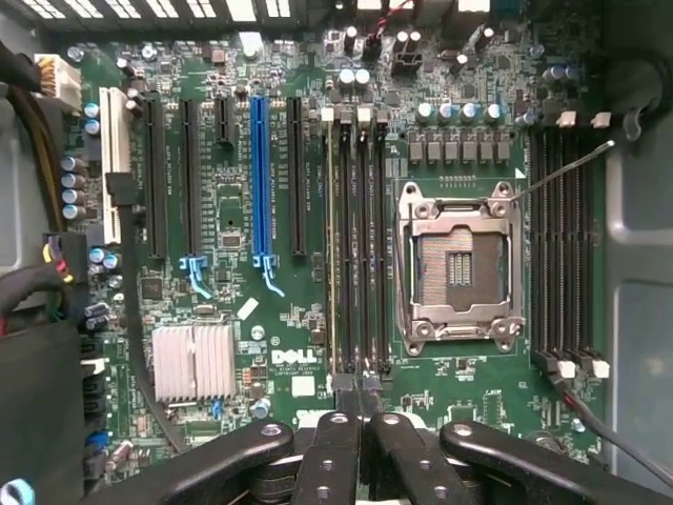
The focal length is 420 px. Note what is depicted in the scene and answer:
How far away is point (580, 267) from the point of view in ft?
0.814

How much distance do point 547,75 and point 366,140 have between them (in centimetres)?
11.6

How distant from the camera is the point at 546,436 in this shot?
0.819 ft

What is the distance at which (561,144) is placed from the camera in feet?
0.800

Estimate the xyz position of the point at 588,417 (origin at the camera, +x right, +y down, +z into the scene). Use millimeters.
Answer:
(132, 83, 214)

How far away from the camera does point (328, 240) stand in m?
0.240

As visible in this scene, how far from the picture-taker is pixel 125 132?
0.234 metres

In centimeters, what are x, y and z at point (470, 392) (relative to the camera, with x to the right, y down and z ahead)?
(8.2, 8.2, 25.0)

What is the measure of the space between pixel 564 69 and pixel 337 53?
5.25 inches

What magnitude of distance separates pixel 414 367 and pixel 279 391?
3.24 inches

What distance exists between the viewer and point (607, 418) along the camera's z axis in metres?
0.251

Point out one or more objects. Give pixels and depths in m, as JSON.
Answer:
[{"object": "slot bank", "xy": [359, 242], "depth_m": 0.242}]

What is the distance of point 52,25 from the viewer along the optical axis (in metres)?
0.229

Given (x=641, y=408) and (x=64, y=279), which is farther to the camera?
(x=641, y=408)

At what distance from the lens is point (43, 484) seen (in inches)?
7.34

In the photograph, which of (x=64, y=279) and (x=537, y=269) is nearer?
(x=64, y=279)

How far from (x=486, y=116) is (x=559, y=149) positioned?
4.9 centimetres
